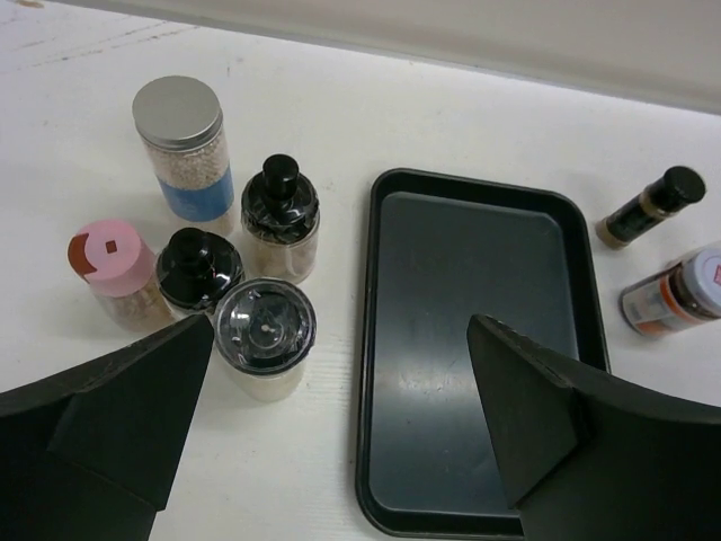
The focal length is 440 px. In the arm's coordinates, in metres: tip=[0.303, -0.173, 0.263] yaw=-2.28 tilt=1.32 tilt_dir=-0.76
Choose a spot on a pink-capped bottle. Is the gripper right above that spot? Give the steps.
Pink-capped bottle: pixel (108, 254)
Going straight down, the gripper lands at: (291, 418)
Offset right in the image: about -0.135 m
Offset up in the image: about 0.091 m
Image right, in the arm's axes = (cos(yaw), sin(yaw)) = (cos(-2.28), sin(-2.28)) = (-0.651, -0.759)
Image up, in the arm's axes = (-sin(yaw), cos(yaw)) = (0.759, -0.651)
Move = offset right * image right + offset up * image up = -0.135 * (-0.651, -0.759) + 0.091 * (0.759, -0.651) = (0.157, 0.043) m
Goal = tip + move = (0.303, -0.173) + (0.157, 0.043) = (0.460, -0.130) m
Distance to move = sqrt(0.157^2 + 0.043^2) = 0.163 m
Lined up (within 0.02 m)? 0.163 >= 0.02, so no
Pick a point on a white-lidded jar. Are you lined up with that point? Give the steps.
White-lidded jar: pixel (176, 109)
Going straight down, the gripper lands at: (291, 418)
Offset right in the image: about -0.098 m
Offset up in the image: about 0.183 m
Image right, in the arm's axes = (cos(yaw), sin(yaw)) = (cos(-2.28), sin(-2.28)) = (-0.651, -0.759)
Image up, in the arm's axes = (-sin(yaw), cos(yaw)) = (0.759, -0.651)
Move = offset right * image right + offset up * image up = -0.098 * (-0.651, -0.759) + 0.183 * (0.759, -0.651) = (0.203, -0.045) m
Goal = tip + move = (0.303, -0.173) + (0.203, -0.045) = (0.506, -0.218) m
Distance to move = sqrt(0.203^2 + (-0.045)^2) = 0.208 m
Lined up (within 0.02 m)? 0.208 >= 0.02, so no
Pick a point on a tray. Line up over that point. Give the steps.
Tray: pixel (462, 248)
Going straight down, the gripper lands at: (291, 418)
Offset right in the image: about 0.171 m
Offset up in the image: about 0.176 m
Image right, in the arm's axes = (cos(yaw), sin(yaw)) = (cos(-2.28), sin(-2.28)) = (-0.651, -0.759)
Image up, in the arm's axes = (-sin(yaw), cos(yaw)) = (0.759, -0.651)
Move = offset right * image right + offset up * image up = 0.171 * (-0.651, -0.759) + 0.176 * (0.759, -0.651) = (0.022, -0.244) m
Goal = tip + move = (0.303, -0.173) + (0.022, -0.244) = (0.325, -0.417) m
Distance to move = sqrt(0.022^2 + (-0.244)^2) = 0.245 m
Lined up before the move (within 0.02 m)? 0.245 >= 0.02, so no
